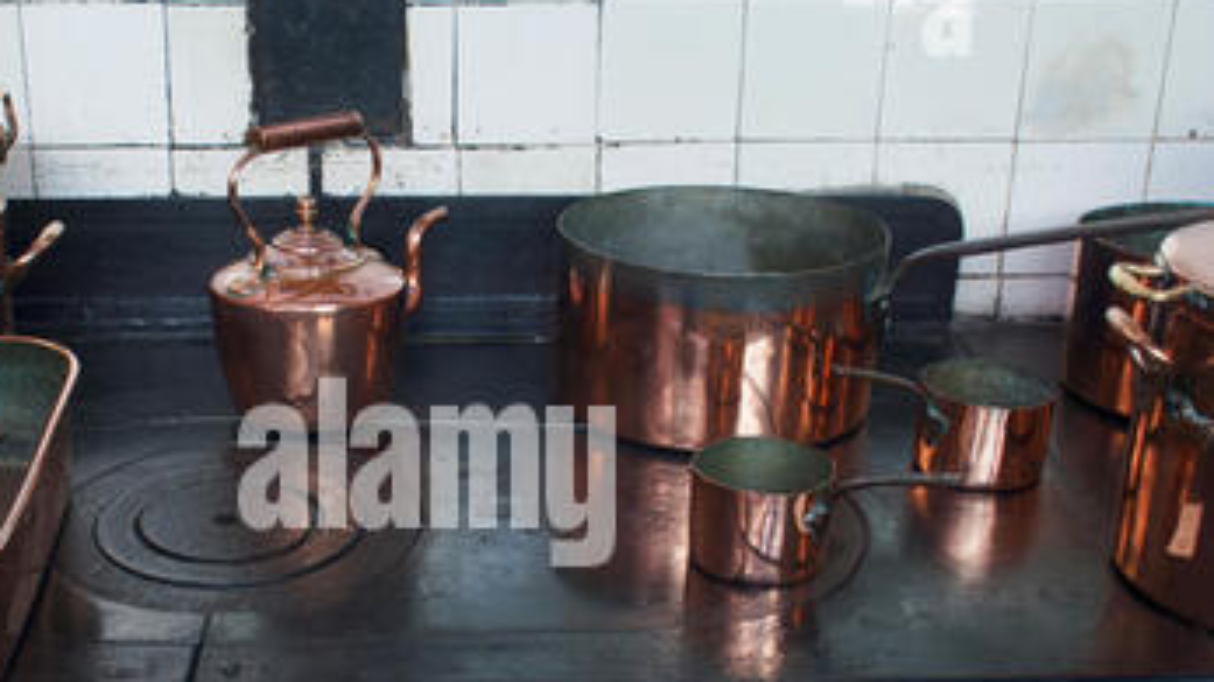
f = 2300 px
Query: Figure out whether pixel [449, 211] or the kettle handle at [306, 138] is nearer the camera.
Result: The kettle handle at [306, 138].
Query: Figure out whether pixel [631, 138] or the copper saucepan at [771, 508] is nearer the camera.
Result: The copper saucepan at [771, 508].
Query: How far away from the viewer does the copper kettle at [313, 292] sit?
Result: Approximately 207.5cm.
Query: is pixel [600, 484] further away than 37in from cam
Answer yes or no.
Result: Yes.
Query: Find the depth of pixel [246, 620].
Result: Approximately 186.4cm.
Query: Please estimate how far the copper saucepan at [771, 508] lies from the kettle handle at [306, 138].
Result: Approximately 55.5cm.
